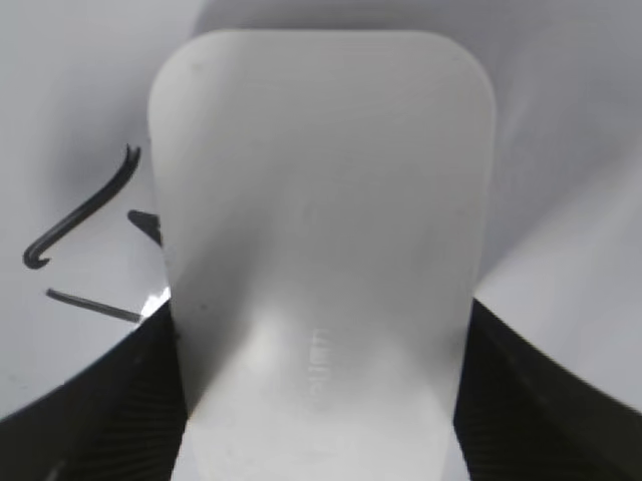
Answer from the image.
Q: please estimate depth for the white block @ (x=321, y=230)
Use cm.
A: 9.6 cm
Q: please estimate depth for the surface at (x=95, y=445)
Use cm.
A: 6.5 cm
Q: please estimate depth for the surface at (x=62, y=269)
Use cm.
A: 13.8 cm
